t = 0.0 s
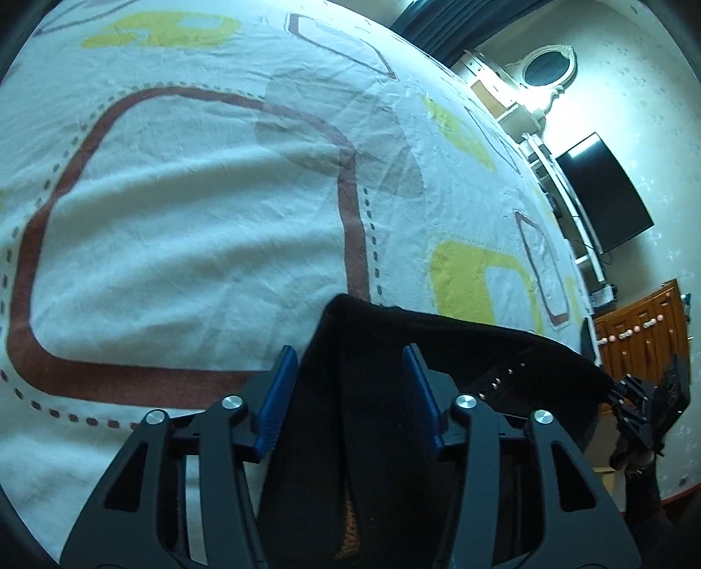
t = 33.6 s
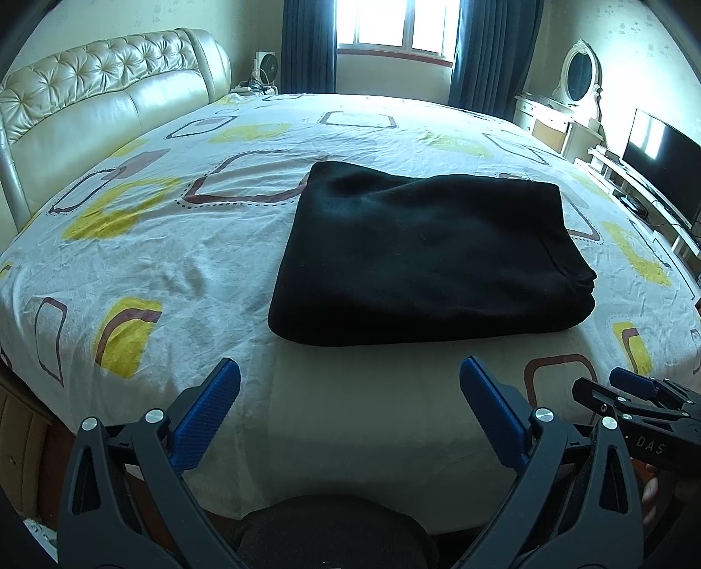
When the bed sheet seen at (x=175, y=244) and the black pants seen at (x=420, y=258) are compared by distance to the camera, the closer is the black pants.
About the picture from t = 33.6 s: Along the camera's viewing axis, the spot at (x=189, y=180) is 15.9 inches out.
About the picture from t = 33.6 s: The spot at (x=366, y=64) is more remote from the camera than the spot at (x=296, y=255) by 78.9 inches.
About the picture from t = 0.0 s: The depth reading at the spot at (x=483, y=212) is 12.4 inches.
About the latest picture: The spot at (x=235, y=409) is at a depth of 6.2 inches.
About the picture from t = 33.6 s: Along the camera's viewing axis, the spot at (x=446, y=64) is 84.0 inches out.
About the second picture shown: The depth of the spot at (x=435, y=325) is 7.3 inches.
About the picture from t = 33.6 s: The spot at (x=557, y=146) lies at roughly 66.6 inches from the camera.
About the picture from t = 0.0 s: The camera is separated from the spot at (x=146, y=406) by 3.0 inches.
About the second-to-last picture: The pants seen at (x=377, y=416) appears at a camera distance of 5.1 inches.
